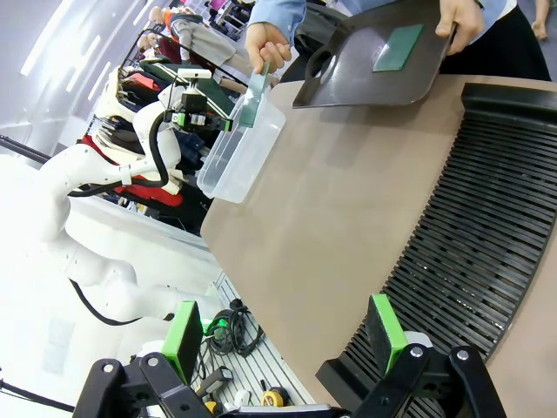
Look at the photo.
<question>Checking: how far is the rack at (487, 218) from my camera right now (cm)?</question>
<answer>32</answer>
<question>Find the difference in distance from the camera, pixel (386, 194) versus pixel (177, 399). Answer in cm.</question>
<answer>42</answer>
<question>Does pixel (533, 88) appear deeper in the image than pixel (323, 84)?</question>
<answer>No.</answer>
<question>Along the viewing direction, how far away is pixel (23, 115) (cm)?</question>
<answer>262</answer>
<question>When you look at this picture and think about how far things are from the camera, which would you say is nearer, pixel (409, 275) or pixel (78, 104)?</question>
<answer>pixel (409, 275)</answer>
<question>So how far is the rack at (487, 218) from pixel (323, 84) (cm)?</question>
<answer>51</answer>
